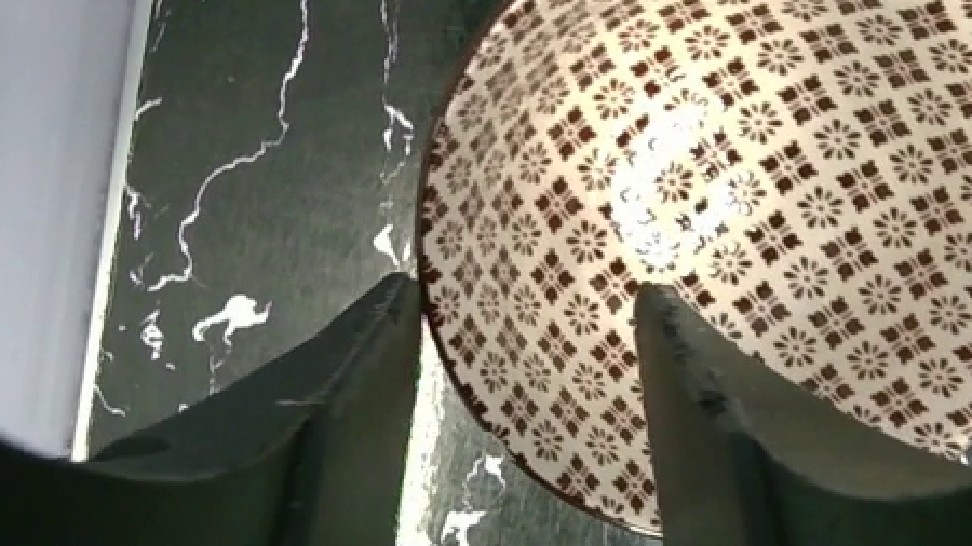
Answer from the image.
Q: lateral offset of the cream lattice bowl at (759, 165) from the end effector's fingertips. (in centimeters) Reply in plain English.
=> In the left-right direction, the cream lattice bowl at (759, 165) is displaced from the claw by 5.4 centimeters right.
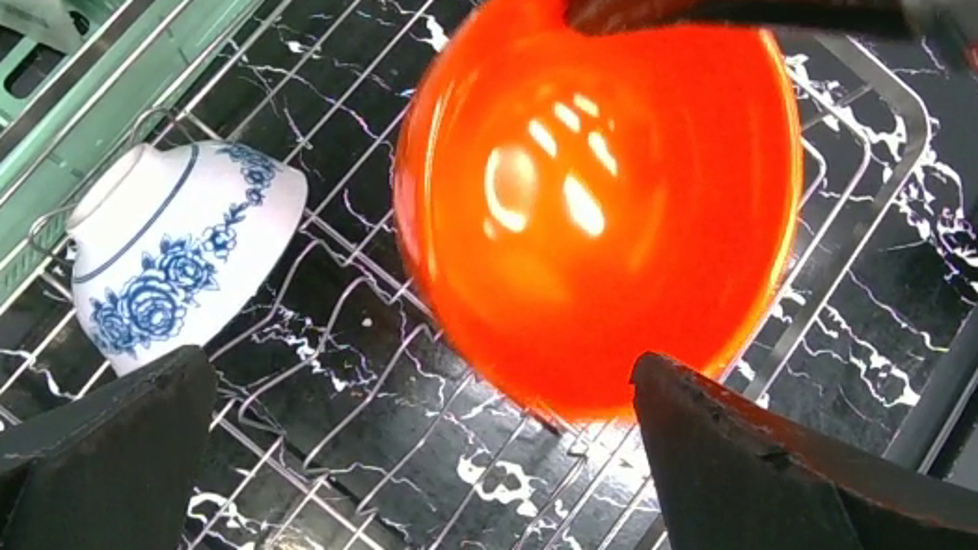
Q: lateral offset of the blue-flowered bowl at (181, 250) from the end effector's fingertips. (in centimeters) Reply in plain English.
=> In the left-right direction, the blue-flowered bowl at (181, 250) is displaced from the claw by 9.3 centimeters left.
